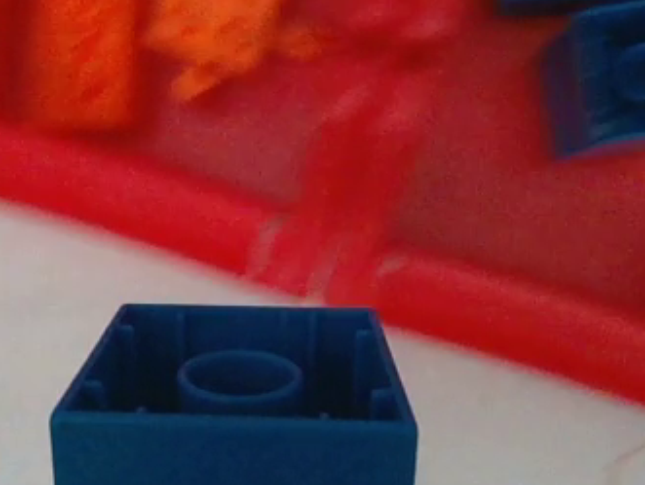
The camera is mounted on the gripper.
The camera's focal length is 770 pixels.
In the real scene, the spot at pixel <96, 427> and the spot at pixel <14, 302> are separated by 18.6 cm, point to point.
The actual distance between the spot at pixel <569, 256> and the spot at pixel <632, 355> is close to 4.6 cm.
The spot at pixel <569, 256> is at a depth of 22.7 cm.
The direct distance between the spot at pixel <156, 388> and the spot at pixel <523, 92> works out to 16.6 cm.
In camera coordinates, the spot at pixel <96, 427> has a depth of 6.3 cm.
